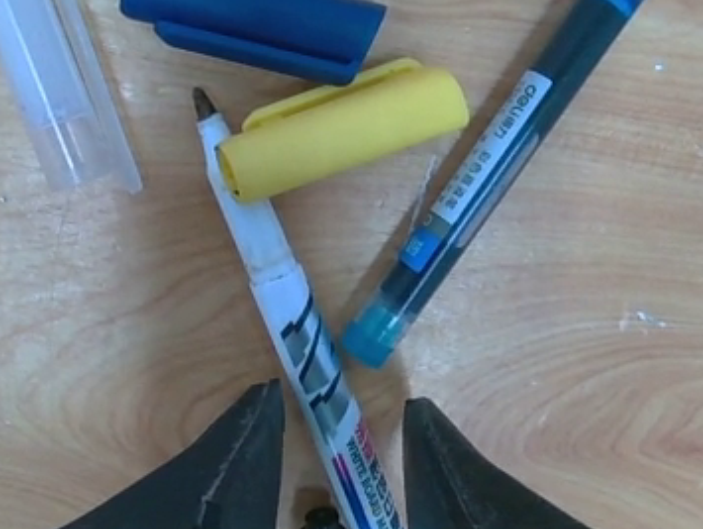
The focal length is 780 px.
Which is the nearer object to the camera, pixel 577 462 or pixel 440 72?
pixel 440 72

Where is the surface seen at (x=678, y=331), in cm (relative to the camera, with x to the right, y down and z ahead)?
(6.8, 1.4, 16.1)

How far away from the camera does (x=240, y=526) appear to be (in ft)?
0.307

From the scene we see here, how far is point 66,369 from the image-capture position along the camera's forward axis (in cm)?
14.1

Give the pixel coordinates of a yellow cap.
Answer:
(341, 131)

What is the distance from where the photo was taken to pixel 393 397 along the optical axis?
0.505ft

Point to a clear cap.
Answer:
[50,52]

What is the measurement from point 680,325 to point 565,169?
4.3cm

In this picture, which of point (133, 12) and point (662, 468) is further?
point (662, 468)

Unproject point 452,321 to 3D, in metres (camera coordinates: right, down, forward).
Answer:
(0.020, 0.011, 0.152)

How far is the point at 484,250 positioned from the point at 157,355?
0.214 feet

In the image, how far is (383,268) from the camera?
0.148 m

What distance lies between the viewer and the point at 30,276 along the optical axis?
136 mm

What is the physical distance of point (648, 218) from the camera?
0.154 meters

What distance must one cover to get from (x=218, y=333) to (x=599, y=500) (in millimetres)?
92

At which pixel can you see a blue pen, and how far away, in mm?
(549, 88), 138 mm

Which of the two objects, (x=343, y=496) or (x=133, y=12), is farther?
(x=343, y=496)

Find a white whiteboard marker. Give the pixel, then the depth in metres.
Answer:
(292, 316), 0.137 metres

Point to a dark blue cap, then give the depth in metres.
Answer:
[252,12], 0.124 metres

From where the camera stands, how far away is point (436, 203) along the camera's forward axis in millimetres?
142

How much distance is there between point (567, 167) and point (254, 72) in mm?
61

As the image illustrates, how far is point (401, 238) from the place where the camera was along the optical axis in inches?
5.77
